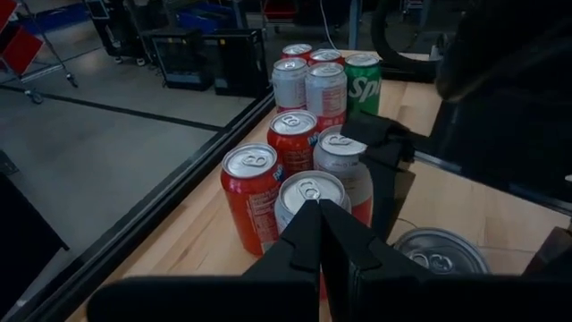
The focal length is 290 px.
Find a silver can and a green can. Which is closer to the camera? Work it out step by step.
Silver can: at (313, 184), depth ≈ 24.8 cm
Green can: at (362, 63), depth ≈ 45.4 cm
Compare the depths: 24.8 < 45.4
Closer to the camera: silver can
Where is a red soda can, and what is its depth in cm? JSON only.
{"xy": [298, 50], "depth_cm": 52.8}
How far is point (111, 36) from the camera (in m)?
3.735
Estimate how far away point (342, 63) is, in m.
0.475
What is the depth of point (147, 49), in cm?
350.9
